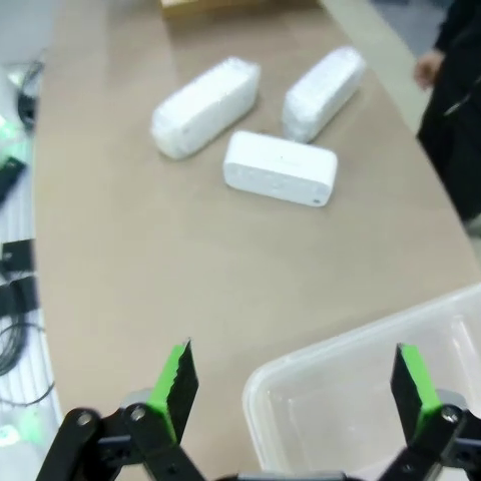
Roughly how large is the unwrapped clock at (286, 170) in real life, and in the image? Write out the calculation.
Real span ≈ 13.3 cm
Edges: (224, 156), (333, 181)
Apparent span = √((333 − 224)² + (181 − 156)²) = 112 px
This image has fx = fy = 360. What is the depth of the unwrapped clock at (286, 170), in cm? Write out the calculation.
Depth = focal length × real span ÷ apparent span = 360 × 13.3 ÷ 112 = 42.8 cm
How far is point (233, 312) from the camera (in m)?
0.43
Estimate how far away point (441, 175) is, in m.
0.75
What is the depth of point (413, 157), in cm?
52.5
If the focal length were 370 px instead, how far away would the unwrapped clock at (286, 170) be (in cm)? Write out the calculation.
Depth = focal length × real span ÷ apparent span = 370 × 13.3 ÷ 112 = 43.9 cm
